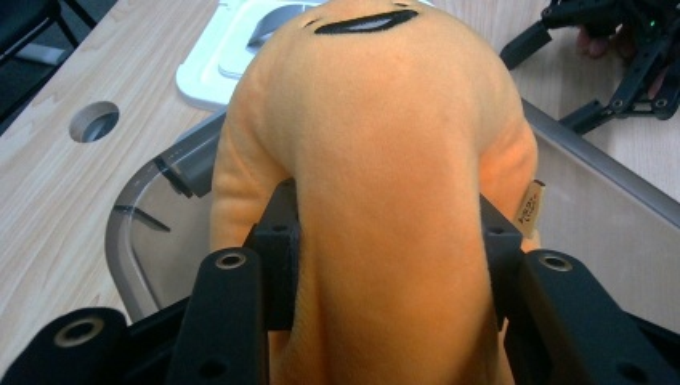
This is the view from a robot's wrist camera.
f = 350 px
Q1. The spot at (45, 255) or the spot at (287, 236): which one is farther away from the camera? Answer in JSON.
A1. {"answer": "spot at (45, 255)"}

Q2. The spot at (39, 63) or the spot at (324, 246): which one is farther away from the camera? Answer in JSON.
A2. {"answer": "spot at (39, 63)"}

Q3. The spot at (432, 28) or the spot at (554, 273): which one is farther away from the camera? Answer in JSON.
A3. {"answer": "spot at (432, 28)"}

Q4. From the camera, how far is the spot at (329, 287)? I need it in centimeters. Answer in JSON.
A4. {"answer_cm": 7.9}

